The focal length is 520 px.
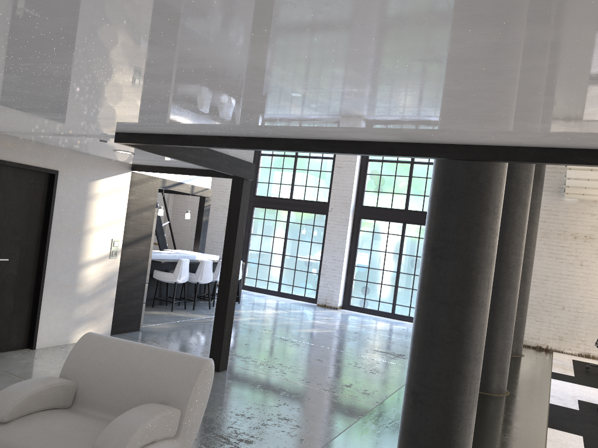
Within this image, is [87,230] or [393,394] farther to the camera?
[87,230]

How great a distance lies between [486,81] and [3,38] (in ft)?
6.11

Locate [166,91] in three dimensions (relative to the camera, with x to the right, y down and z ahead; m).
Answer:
(-0.66, -0.70, 2.58)

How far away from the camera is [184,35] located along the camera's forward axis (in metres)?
1.76

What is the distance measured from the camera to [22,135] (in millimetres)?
5185

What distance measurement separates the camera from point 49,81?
2685 millimetres

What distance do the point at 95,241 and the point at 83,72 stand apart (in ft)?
14.2

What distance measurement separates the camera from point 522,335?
30.1 feet

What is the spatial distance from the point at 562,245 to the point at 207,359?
888 centimetres

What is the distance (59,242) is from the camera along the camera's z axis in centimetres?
593

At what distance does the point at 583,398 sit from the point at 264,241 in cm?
841

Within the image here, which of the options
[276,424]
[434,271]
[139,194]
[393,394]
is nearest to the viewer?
[434,271]

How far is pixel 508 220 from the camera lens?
20.9 ft

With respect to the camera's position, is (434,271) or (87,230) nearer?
(434,271)

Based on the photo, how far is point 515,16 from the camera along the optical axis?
1.31 metres

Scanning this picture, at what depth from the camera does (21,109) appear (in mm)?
3649

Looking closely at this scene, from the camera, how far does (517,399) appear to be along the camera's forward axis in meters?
6.29

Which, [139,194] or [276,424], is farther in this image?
[139,194]

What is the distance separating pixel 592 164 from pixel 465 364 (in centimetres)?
164

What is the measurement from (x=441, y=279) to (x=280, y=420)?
2.00m

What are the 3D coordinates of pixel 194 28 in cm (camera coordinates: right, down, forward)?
(-34, -66, 169)

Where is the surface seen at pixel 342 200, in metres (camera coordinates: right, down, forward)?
(1.03, -0.75, 12.25)

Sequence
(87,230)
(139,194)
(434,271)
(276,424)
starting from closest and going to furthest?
(434,271)
(276,424)
(87,230)
(139,194)
